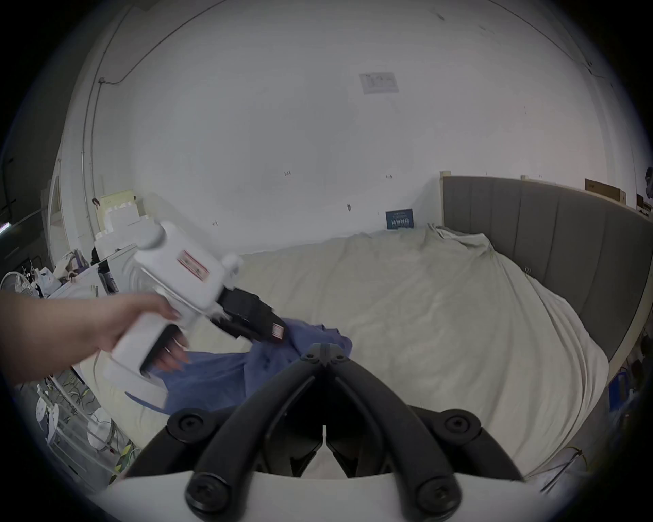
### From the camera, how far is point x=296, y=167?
That's 1084 mm.

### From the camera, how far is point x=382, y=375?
That's 308 mm.

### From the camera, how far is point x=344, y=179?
That's 1091 mm.

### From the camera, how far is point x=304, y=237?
That's 1249 mm.

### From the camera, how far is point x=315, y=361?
That's 88 mm.

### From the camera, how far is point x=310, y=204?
That's 1166 mm.

